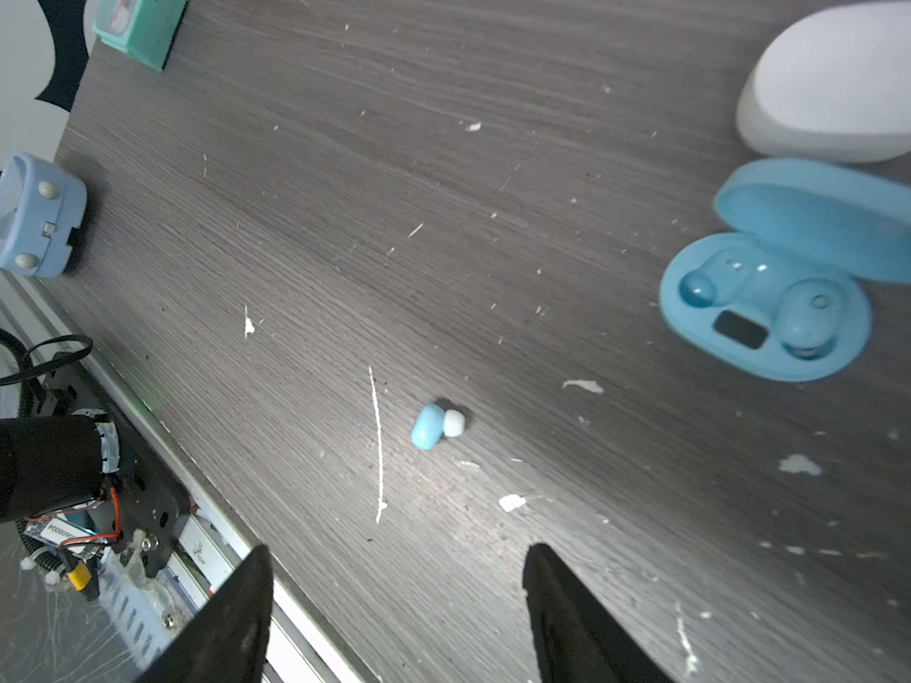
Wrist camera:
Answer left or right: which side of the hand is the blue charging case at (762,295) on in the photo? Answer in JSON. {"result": "right"}
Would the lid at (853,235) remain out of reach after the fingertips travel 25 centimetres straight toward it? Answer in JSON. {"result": false}
